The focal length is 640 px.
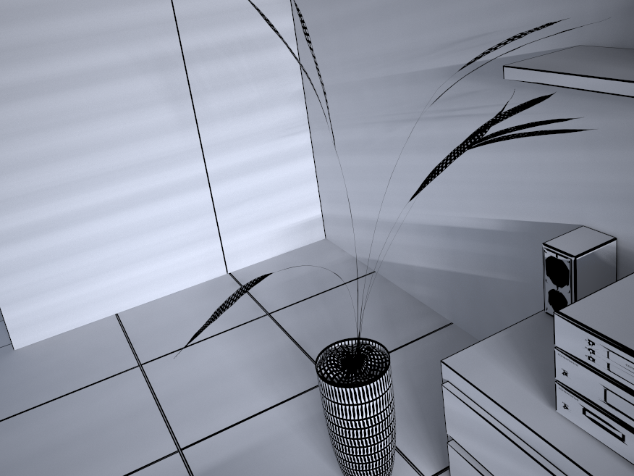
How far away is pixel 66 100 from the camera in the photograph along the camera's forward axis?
9.20ft

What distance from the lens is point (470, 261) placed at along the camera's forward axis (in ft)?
8.19

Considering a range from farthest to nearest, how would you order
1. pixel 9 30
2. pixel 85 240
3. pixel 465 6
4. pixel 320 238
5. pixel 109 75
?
pixel 320 238, pixel 85 240, pixel 109 75, pixel 9 30, pixel 465 6

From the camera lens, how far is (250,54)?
3126 mm

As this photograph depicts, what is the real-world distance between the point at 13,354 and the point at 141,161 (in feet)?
3.46

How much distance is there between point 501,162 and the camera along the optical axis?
7.02 ft

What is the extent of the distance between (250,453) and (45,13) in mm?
1959

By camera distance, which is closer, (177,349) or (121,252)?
(177,349)

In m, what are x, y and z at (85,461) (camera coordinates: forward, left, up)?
(2.33, 0.81, -0.77)

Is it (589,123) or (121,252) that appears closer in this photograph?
(589,123)

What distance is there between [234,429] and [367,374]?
73 centimetres

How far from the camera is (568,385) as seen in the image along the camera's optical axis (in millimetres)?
1491

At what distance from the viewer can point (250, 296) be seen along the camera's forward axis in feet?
10.5

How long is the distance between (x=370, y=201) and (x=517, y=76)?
1.55 meters

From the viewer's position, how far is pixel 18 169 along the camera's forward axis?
281 cm

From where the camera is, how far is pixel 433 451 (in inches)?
84.1

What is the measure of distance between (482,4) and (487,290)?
1070 mm

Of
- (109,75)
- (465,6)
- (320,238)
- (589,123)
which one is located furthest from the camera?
(320,238)

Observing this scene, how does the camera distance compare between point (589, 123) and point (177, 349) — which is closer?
point (589, 123)

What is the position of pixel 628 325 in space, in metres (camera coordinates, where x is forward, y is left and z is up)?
(1.37, -0.66, -0.18)

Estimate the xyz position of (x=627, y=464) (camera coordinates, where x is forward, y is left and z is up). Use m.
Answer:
(1.41, -0.66, -0.47)

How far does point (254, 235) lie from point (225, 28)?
110cm

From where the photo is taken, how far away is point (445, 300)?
2.75 m
